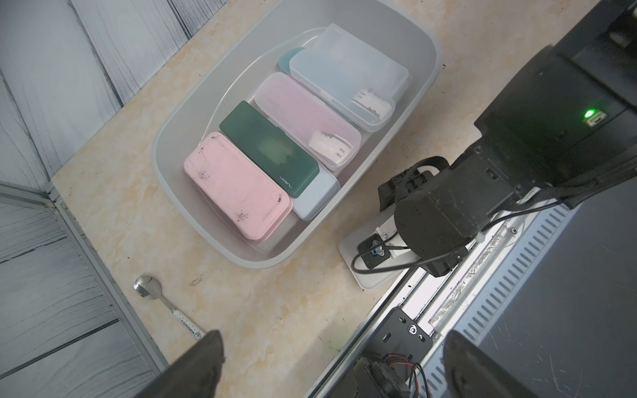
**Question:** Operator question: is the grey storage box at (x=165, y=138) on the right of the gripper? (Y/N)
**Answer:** N

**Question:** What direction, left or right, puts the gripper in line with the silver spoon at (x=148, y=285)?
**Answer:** Left

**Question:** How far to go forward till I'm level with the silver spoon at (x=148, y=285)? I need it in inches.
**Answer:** Approximately 9.3 inches

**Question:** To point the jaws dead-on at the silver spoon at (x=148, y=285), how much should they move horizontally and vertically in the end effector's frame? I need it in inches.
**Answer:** Left by 12.5 inches / down by 8.3 inches

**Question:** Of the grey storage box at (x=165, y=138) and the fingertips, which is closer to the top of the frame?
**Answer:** The grey storage box at (x=165, y=138)

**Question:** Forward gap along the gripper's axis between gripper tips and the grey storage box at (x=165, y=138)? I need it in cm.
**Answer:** Approximately 34.2 centimeters

